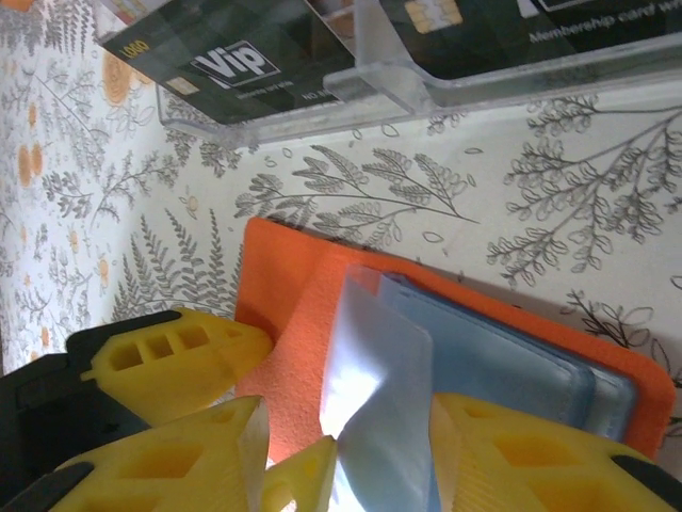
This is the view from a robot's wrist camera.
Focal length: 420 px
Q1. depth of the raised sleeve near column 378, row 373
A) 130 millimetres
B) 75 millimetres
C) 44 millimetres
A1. A) 130 millimetres

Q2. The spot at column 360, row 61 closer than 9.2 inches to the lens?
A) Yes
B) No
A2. A) Yes

